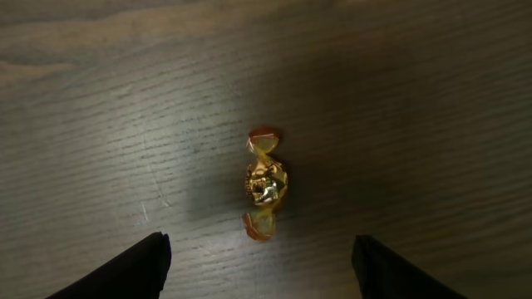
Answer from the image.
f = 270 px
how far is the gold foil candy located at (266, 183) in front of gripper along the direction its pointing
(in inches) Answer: Close to 1.5 in.
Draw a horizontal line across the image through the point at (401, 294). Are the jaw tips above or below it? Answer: The jaw tips appear above the point at (401, 294) in the image.
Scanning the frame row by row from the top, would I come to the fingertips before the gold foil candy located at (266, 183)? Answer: No.
